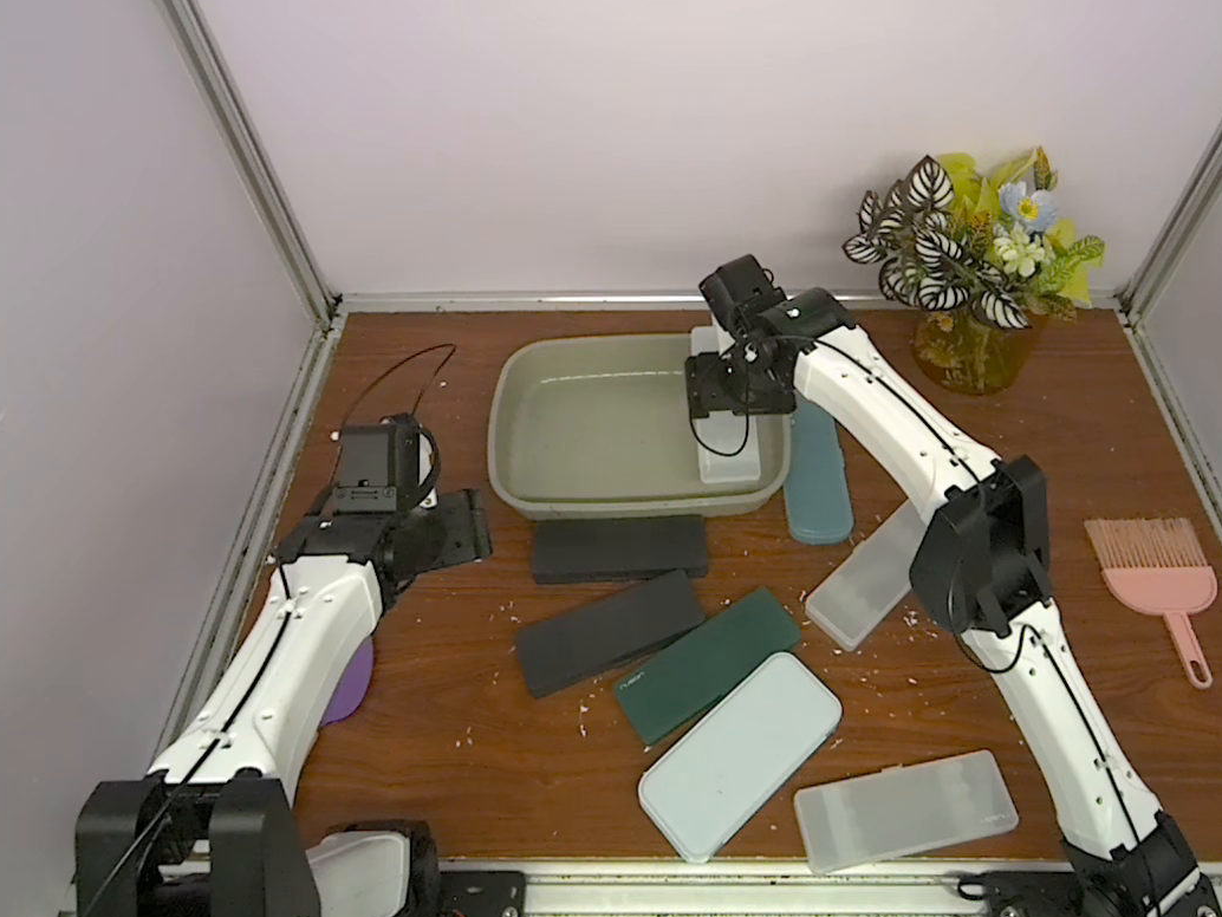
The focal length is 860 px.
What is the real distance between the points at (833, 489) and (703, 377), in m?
0.24
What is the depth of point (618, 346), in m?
1.18
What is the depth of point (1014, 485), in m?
0.63
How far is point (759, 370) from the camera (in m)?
0.76
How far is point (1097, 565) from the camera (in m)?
0.96
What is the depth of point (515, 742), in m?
0.85
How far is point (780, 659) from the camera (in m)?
0.88
